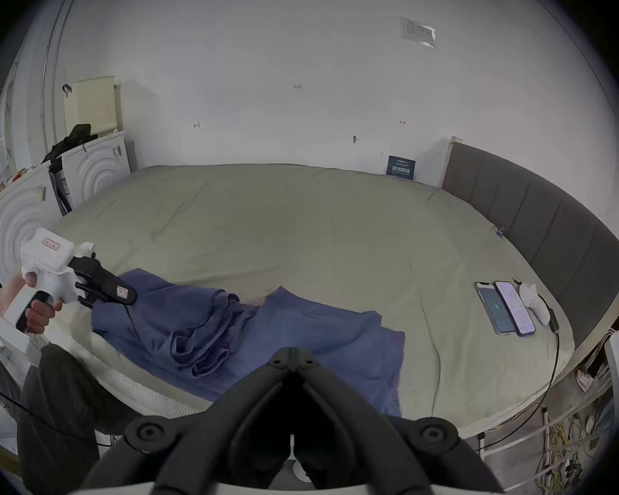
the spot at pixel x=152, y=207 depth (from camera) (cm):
55.3
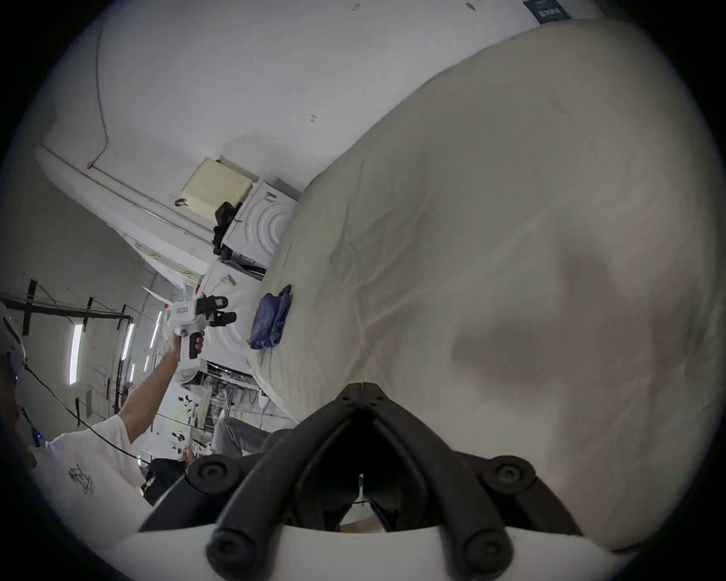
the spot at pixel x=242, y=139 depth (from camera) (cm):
107.5
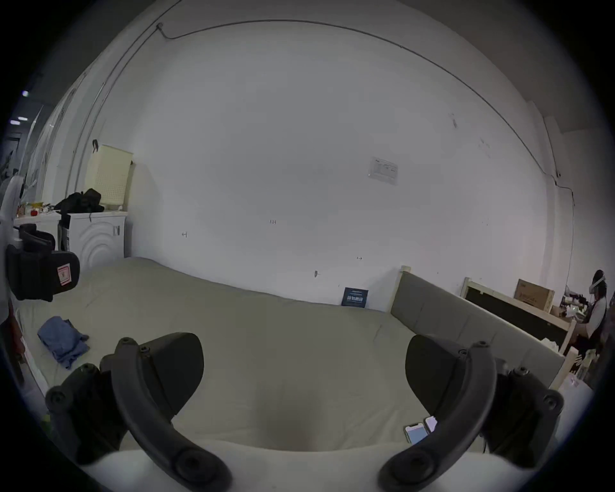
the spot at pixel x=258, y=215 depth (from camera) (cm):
112.5
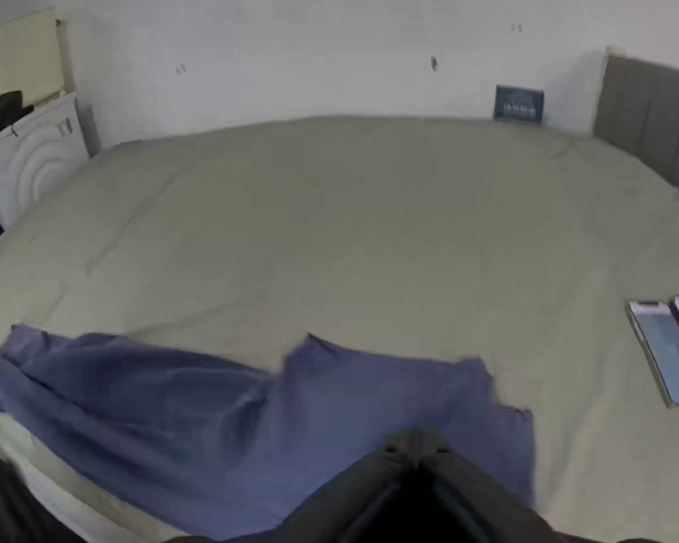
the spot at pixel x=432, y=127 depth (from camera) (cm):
73.4
